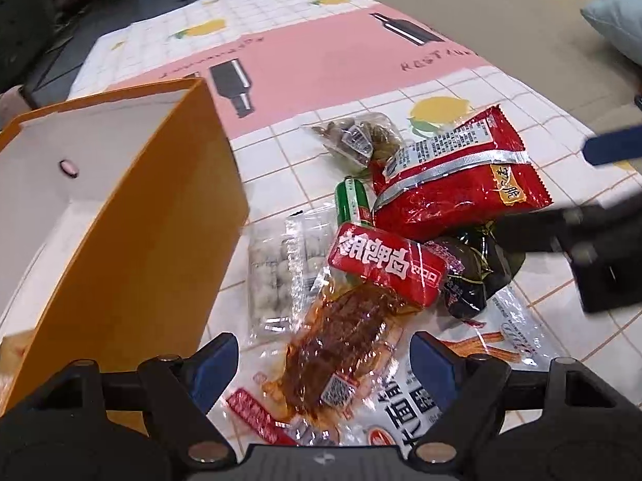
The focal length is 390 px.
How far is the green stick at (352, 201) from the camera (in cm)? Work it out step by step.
True size ≈ 2.2 cm
Endpoints: (336, 204), (368, 200)
Size in pixels = sqrt((368 - 336)^2 + (204 - 200)^2) = 32 px
Distance from the camera = focal length * true size / size in pixels = 390 * 2.2 / 32 = 26.8 cm
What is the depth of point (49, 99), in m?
1.693
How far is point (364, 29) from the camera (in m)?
0.517
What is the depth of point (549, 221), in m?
0.122
